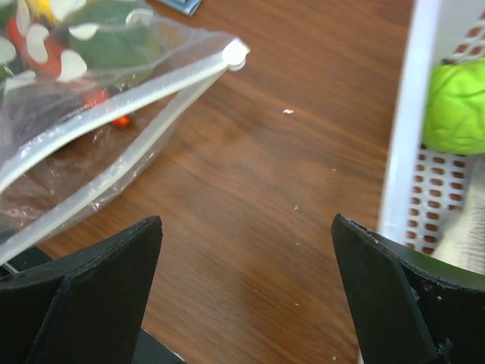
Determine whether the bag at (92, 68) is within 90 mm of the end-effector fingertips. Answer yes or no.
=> No.
